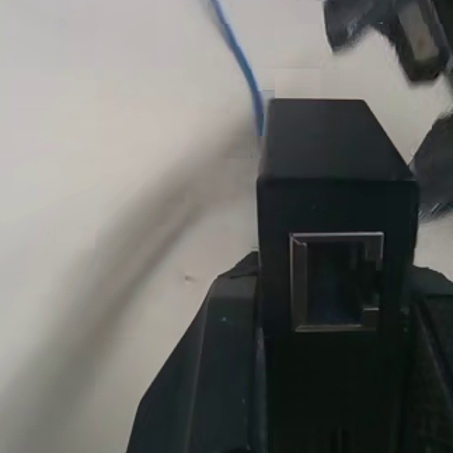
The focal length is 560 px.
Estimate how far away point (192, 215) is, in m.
0.252
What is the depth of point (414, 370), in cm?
7.7
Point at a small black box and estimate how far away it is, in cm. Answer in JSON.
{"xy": [335, 187], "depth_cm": 7.1}
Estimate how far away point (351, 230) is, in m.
0.072
